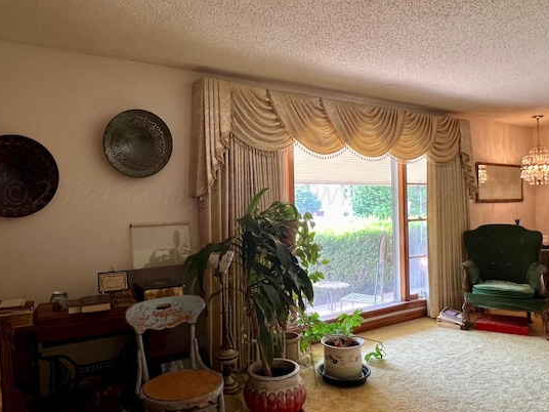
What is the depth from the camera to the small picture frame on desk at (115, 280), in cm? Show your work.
Edges: (97, 282), (128, 282)
Real span parallel to the image plane ≈ 20.2 cm
Span in pixels = 128 - 97 = 31 px
Focal length ≈ 400 px
Distance = focal length * real span / span in pixels = 400 * 20.2 / 31 = 260.6 cm
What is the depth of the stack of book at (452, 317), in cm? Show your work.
Edges: (436, 317), (465, 322)
Real span parallel to the image plane ≈ 32.0 cm
Span in pixels = sqrt((465 - 436)^2 + (322 - 317)^2) = 29 px
Distance = focal length * real span / span in pixels = 400 * 32.0 / 29 = 441.4 cm
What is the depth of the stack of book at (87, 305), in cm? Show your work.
Edges: (68, 307), (111, 302)
Real span parallel to the image plane ≈ 26.1 cm
Span in pixels = sqrt((111 - 68)^2 + (307 - 302)^2) = 43 px
Distance = focal length * real span / span in pixels = 400 * 26.1 / 43 = 242.8 cm
